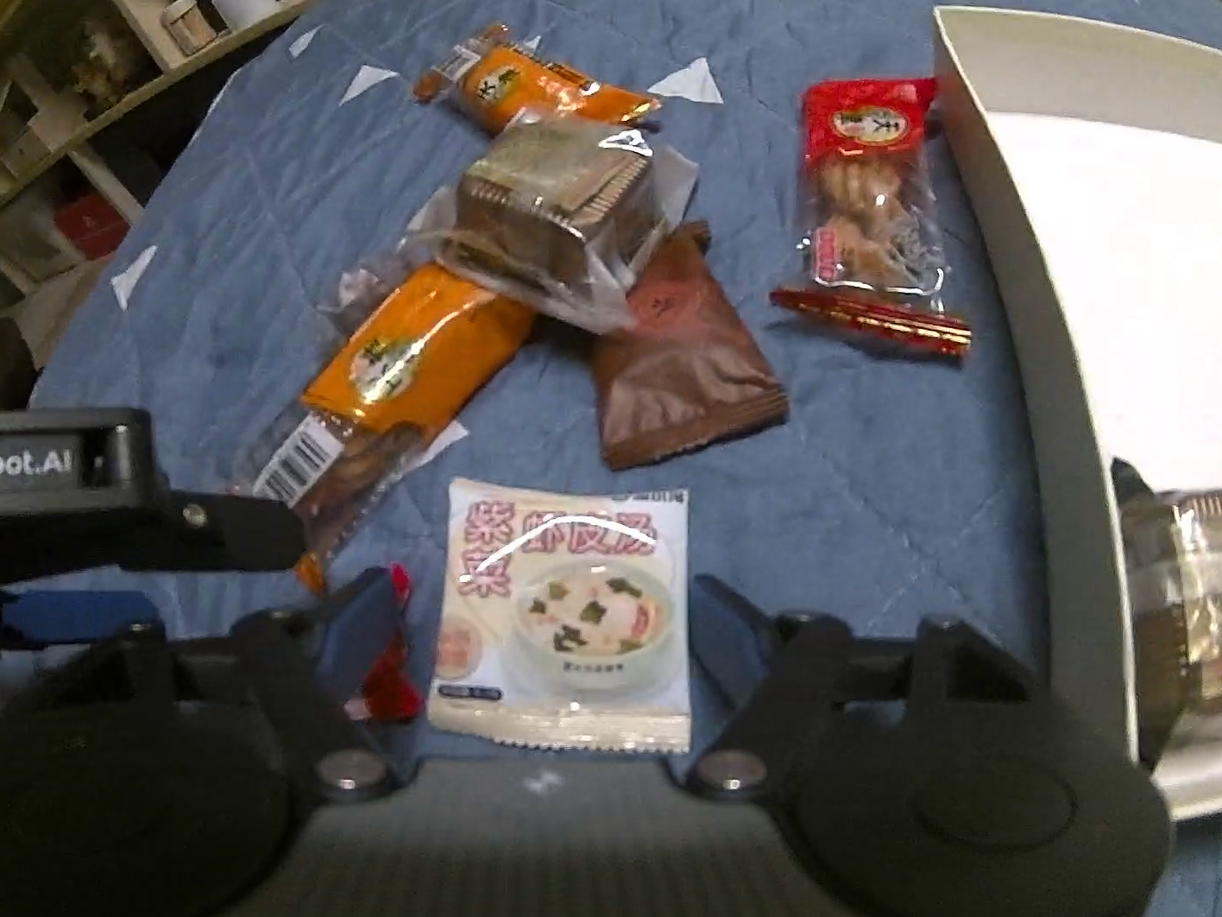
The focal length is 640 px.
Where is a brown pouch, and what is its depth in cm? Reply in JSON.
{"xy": [679, 382], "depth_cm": 18.6}
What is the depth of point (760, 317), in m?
0.199
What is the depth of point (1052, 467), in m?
0.126
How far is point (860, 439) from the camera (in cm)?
16.8
